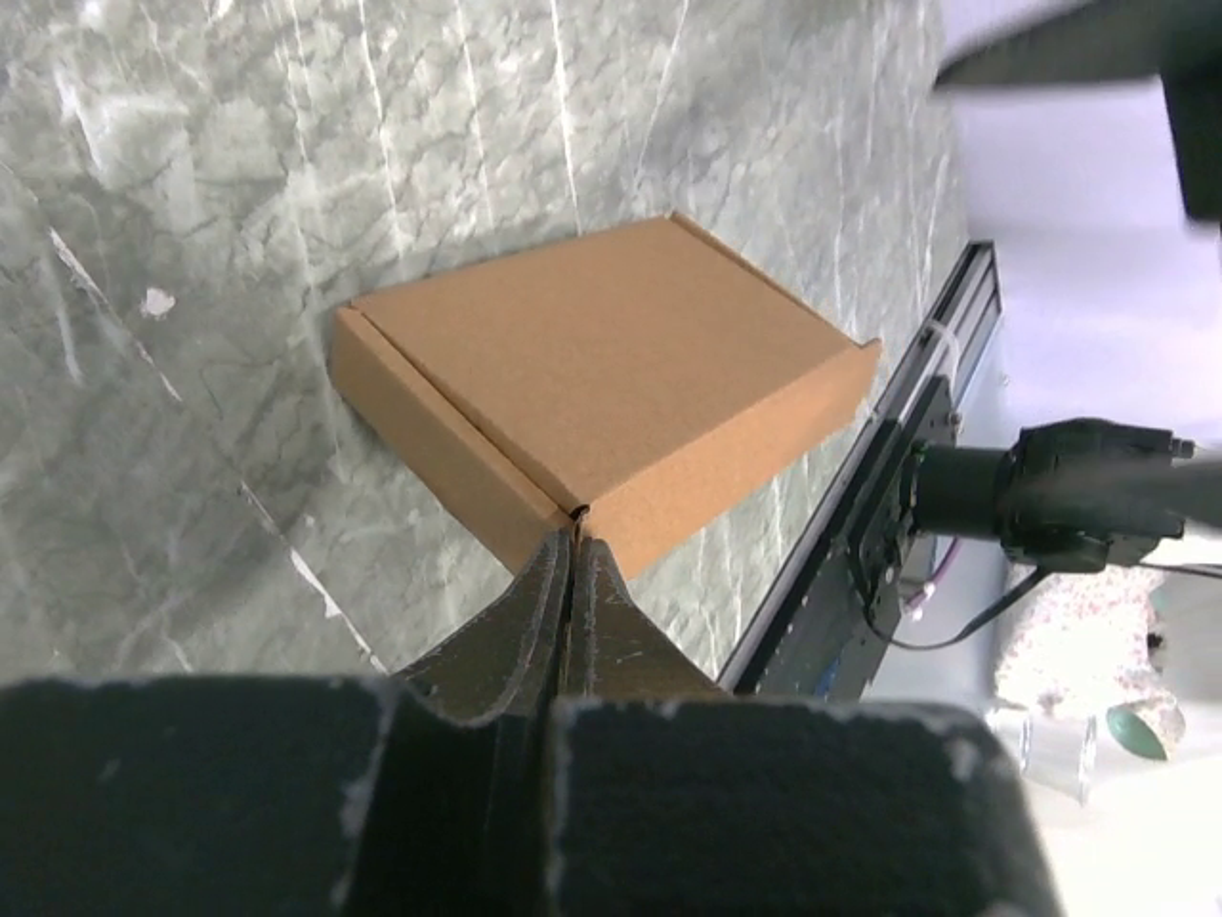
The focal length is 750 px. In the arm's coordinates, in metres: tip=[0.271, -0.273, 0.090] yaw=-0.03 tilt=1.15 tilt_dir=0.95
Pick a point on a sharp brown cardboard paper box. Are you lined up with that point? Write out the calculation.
Sharp brown cardboard paper box: at (625, 373)
Spot straight below the gripper: (491, 541)
Error right in the picture ≈ 0.032 m
Error up in the picture ≈ 0.039 m
Picture right, in the arm's axes = (cos(yaw), sin(yaw)) = (cos(-0.03), sin(-0.03)) = (1.000, -0.030)
Picture up, in the arm's axes = (-sin(yaw), cos(yaw)) = (0.030, 1.000)
Move = error right × picture right + error up × picture up = 0.032 × (1.000, -0.030) + 0.039 × (0.030, 1.000) = (0.033, 0.038) m
Target = tip + move = (0.271, -0.273) + (0.033, 0.038) = (0.304, -0.235) m
Length of the move = √(0.033² + 0.038²) = 0.050 m
Lined up (within 0.02 m)? 0.050 ≥ 0.02, so no
